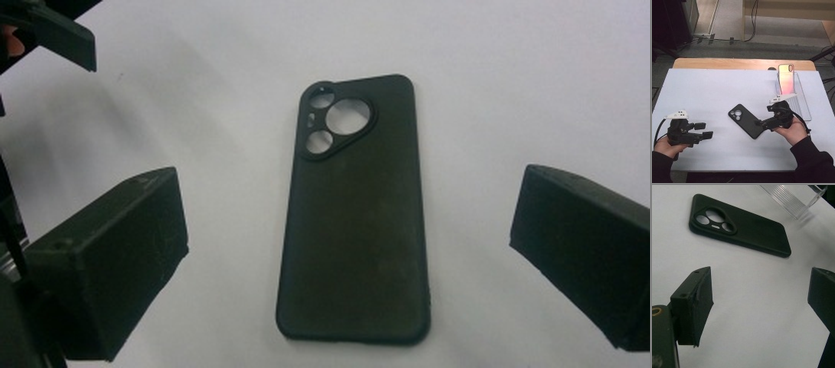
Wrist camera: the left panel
* **the phone at (356,208) depth value:** 18.8 centimetres
* **dist pixel (187,187) to the phone at (356,208):** 12.6 centimetres
* **pixel (494,177) camera depth:** 18.4 centimetres
* **distance from camera to pixel (44,149):** 29.9 centimetres
* **distance from pixel (44,149) to pixel (177,231):** 31.4 centimetres
